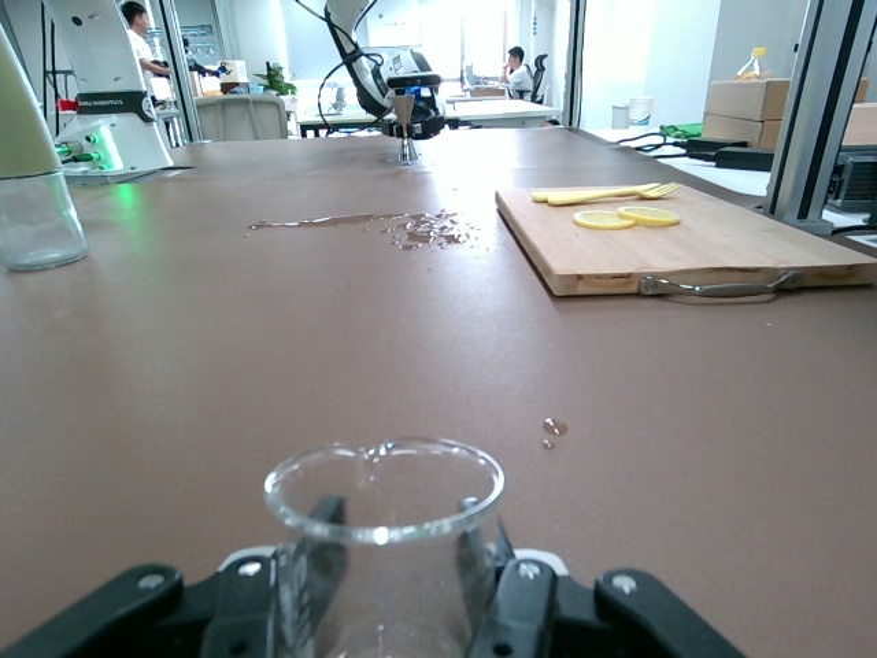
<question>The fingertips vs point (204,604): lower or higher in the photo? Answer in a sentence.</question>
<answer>The fingertips are higher in the photo.</answer>
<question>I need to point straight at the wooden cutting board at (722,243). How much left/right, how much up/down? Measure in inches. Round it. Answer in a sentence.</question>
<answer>Relative to where the gripper currently aims, the wooden cutting board lies 9 inches to the right and 4 inches up.</answer>
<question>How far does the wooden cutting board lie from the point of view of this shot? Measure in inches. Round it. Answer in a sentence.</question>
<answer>The z-distance from the camera to the wooden cutting board is 17 inches.</answer>
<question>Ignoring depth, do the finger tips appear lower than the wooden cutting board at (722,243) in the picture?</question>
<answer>Yes.</answer>
